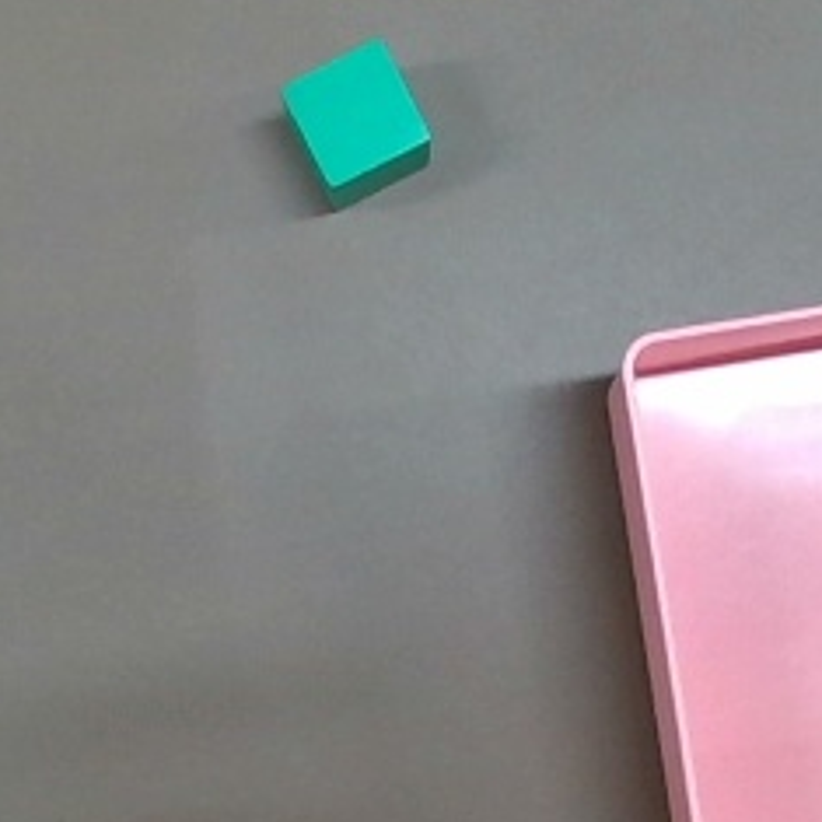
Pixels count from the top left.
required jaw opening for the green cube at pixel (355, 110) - 4.8 cm
